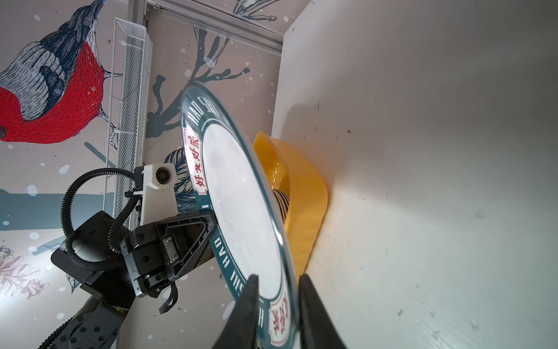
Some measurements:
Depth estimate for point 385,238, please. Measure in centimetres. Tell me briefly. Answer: Somewhere near 20.0 cm.
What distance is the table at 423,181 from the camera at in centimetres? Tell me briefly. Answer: 17.1 cm.
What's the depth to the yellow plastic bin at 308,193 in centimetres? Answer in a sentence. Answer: The depth is 26.2 cm.
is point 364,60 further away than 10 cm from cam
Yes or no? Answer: Yes.
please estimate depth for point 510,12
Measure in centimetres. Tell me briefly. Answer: Around 13.0 cm.
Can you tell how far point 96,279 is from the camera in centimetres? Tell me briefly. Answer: Looks like 25.1 cm.
